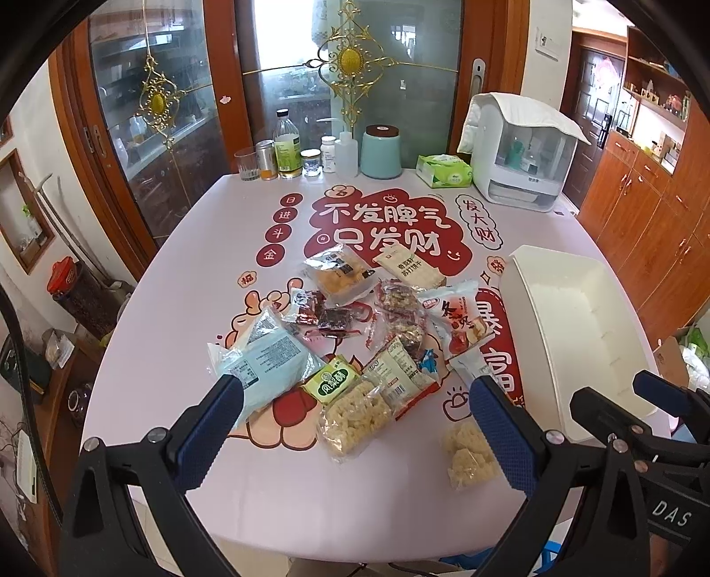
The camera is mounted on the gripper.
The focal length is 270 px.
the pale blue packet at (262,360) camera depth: 0.315 meters
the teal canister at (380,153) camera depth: 0.625 meters
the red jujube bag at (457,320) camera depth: 0.334 meters
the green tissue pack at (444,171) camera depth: 0.621 meters
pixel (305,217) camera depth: 0.570 meters
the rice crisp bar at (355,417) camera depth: 0.284 meters
